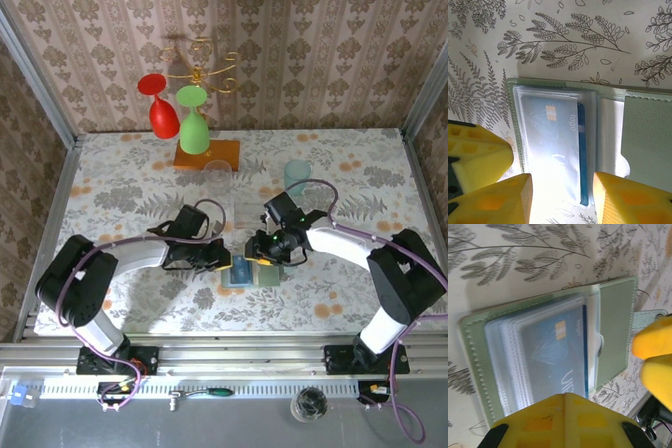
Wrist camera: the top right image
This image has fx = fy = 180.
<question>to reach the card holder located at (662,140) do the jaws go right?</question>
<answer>yes</answer>
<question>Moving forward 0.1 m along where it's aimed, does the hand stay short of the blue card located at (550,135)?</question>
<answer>no</answer>
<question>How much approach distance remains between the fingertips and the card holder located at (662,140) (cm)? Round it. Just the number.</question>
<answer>2</answer>
